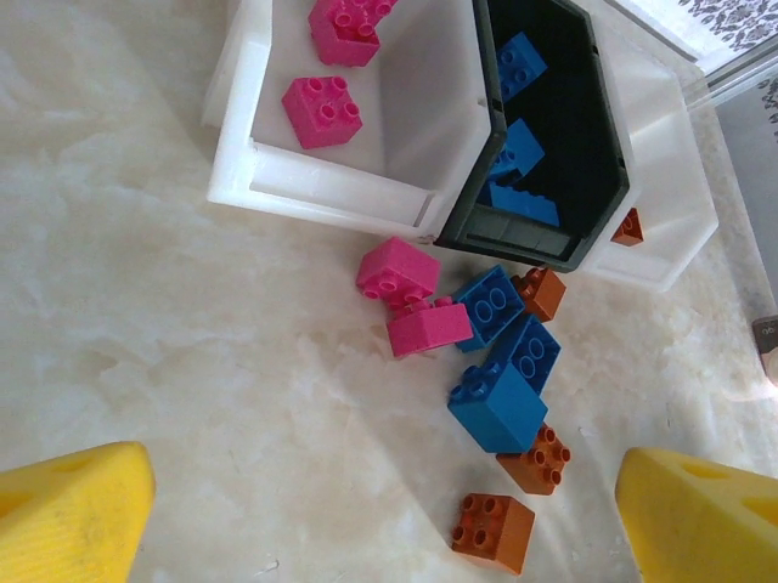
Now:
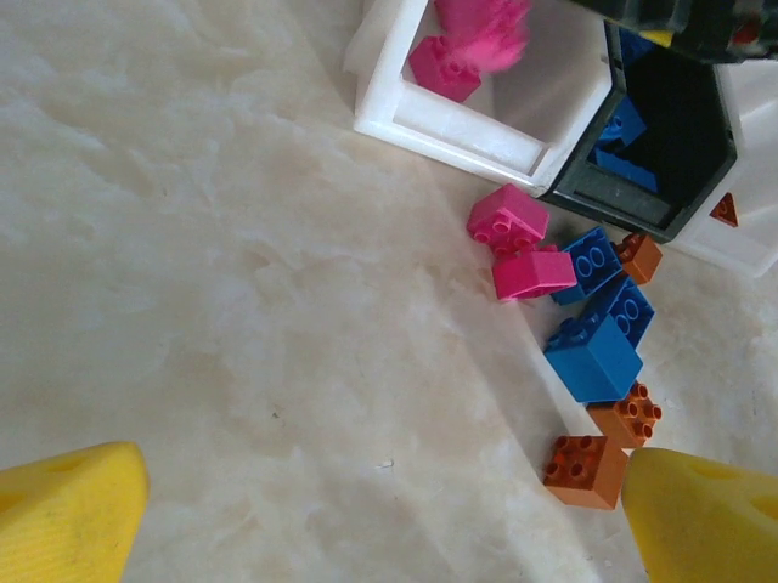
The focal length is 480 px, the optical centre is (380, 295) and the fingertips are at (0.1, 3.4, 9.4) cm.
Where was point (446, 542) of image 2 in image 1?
out of view
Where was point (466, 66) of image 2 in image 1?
[342, 108]
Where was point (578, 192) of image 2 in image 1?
[471, 235]
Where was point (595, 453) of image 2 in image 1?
[498, 516]
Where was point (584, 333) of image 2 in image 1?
[484, 387]
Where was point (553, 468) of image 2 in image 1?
[460, 533]
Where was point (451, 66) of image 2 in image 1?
[324, 110]
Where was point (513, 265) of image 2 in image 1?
[406, 321]
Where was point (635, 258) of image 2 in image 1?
[537, 295]
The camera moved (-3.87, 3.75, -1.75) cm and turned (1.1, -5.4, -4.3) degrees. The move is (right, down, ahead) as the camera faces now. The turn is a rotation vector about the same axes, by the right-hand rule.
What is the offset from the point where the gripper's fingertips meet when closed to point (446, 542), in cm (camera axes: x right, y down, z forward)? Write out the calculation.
Same point in image 1: out of view, so can't triangulate
Estimated depth ≈ 22.3 cm
Right of the camera = (x - centre x) * depth / focal length = (446 - 380) * 22.3 / 480 = 3.1 cm
Down from the camera = (y - centre y) * depth / focal length = (542 - 295) * 22.3 / 480 = 11.5 cm
Offset = (right, down, depth) - fingertips = (3.1, 11.5, 22.3) - (0.1, 3.4, 9.4) = (3.0, 8.1, 12.9) cm
Would the fingertips close on that exact spot? no
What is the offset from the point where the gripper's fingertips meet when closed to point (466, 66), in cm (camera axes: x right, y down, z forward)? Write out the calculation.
Same point in image 1: (342, 108)
Lens distortion: small
With the camera's turn undone = (342, 108) rotated by (-1.1, 5.4, 4.3) degrees = (401, 118)
Parallax in x = 401 - 466 = -65 px
Pixels from centre = 401 - 380 = 21 px
Depth = (focal length * move right - pixels from centre * move ahead) / parallax = (480 * (-3.87) - 21 * (-1.75)) / (-65) = (-1857.6 - (-36.75)) / (-65) = -1820.85 / (-65) = 28.0 cm
Right of the camera = (x - centre x) * depth / focal length = (466 - 380) * 28.0 / 480 = 5.0 cm
Down from the camera = (y - centre y) * depth / focal length = (66 - 295) * 28.0 / 480 = -13.4 cm
Offset = (right, down, depth) - fingertips = (5.0, -13.4, 28.0) - (0.1, 3.4, 9.4) = (4.9, -16.8, 18.6) cm
Would the fingertips close on that exact spot? no
